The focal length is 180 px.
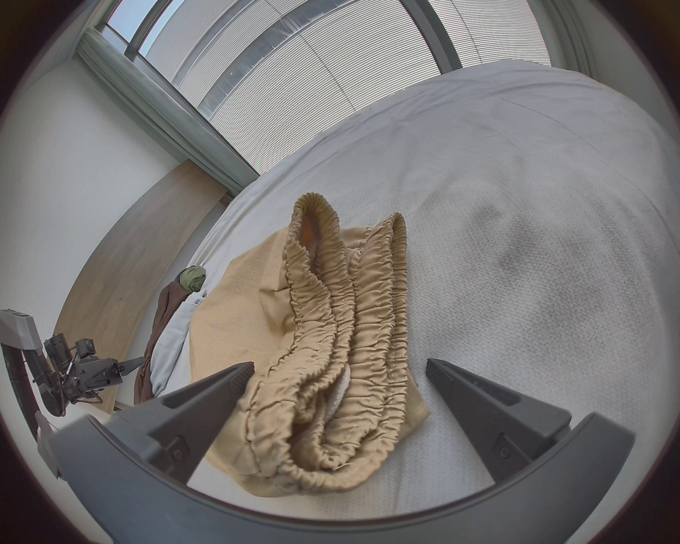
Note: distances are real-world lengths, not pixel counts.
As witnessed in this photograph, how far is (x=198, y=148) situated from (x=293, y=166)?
3.091 ft

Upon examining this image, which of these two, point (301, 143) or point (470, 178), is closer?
point (470, 178)

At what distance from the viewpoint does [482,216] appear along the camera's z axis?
101 mm

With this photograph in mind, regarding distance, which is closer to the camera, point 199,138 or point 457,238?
point 457,238

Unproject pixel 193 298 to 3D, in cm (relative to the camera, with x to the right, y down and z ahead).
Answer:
(-34.8, 6.2, 36.7)

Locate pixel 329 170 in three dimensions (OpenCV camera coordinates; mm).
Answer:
(-19, -195, 326)

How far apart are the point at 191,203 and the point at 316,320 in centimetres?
132.1

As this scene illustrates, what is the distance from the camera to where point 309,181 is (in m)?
0.353

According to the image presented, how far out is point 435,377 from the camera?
7.0 centimetres

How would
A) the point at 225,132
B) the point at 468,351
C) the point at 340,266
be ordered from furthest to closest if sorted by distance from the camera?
the point at 225,132, the point at 340,266, the point at 468,351

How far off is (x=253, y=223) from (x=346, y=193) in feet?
0.983

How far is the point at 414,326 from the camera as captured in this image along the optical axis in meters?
0.096

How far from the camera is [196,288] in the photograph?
1.366 feet

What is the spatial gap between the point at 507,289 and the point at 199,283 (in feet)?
1.928

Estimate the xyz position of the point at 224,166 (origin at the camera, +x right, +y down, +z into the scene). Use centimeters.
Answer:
(-77.0, -70.3, 100.2)

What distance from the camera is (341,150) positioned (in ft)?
1.196

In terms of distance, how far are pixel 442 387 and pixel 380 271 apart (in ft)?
0.212

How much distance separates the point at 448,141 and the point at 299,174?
36.7cm

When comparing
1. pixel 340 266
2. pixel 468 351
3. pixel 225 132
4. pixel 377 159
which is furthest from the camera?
pixel 225 132

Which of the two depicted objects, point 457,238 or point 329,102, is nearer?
point 457,238

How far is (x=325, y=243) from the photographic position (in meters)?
0.110

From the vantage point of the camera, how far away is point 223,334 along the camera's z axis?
0.430ft

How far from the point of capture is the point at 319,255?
109 mm
